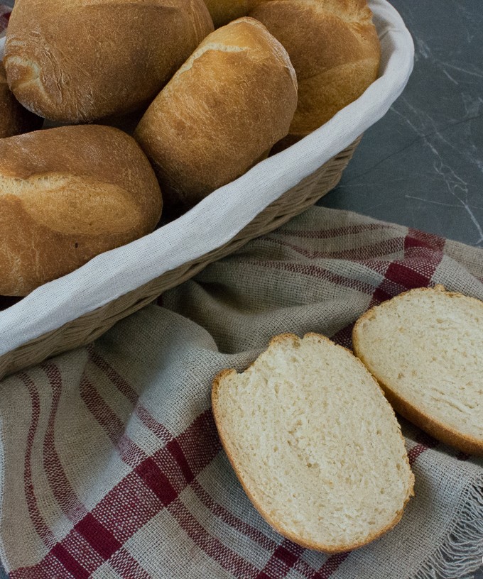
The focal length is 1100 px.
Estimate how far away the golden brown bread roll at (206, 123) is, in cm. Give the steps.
Opposite edges: (156, 174), (284, 47)
Actual size ≈ 8.9 cm
Apparent size = √((284 - 156)² + (174 - 47)²) = 180 px
Distance = focal length × actual size / apparent size = 1100 × 8.9 / 180 = 54.4 cm
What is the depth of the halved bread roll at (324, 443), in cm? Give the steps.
Opposite edges: (274, 337), (375, 540)
Actual size ≈ 10.9 cm
Apparent size = √((375 - 274)² + (540 - 337)²) = 227 px
Distance = focal length × actual size / apparent size = 1100 × 10.9 / 227 = 52.8 cm
